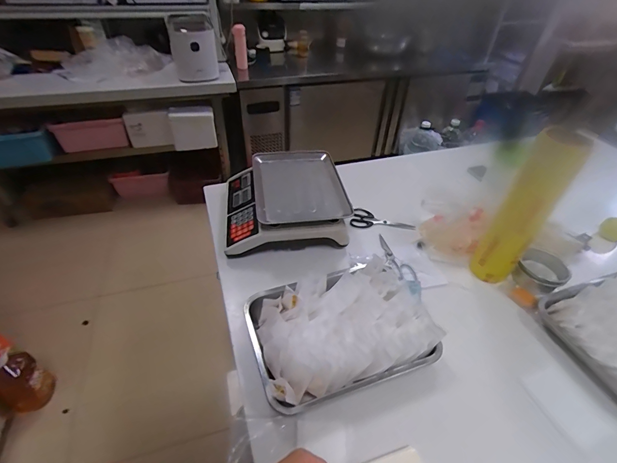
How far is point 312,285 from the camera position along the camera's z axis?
0.717 m

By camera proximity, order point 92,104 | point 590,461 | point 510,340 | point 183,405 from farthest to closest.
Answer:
point 92,104, point 183,405, point 510,340, point 590,461

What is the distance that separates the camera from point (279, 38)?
226.8 cm

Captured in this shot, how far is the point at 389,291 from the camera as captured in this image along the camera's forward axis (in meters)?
0.724

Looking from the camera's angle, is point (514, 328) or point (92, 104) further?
point (92, 104)

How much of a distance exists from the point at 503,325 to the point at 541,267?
0.217 meters

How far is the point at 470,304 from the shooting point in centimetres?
76.4

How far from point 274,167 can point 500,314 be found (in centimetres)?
69.5

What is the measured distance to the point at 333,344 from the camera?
2.045ft

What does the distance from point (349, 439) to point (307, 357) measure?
0.149 meters

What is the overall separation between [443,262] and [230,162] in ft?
5.971

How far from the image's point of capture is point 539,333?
719 mm

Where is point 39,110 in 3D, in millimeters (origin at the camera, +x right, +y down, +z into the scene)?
(-1781, -800, 2224)

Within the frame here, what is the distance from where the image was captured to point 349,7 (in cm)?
217.6

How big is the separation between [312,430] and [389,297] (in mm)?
296

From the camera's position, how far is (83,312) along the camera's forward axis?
1.788 m

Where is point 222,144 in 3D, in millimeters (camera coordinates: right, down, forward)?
(-567, -577, 2217)

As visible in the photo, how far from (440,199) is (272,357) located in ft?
3.140

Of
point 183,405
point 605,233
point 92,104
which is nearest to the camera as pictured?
point 605,233

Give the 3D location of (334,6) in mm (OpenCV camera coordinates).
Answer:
(170, -1450, 2161)

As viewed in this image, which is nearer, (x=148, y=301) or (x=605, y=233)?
(x=605, y=233)

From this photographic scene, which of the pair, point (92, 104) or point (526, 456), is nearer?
point (526, 456)

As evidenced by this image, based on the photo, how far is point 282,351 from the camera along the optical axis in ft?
1.954
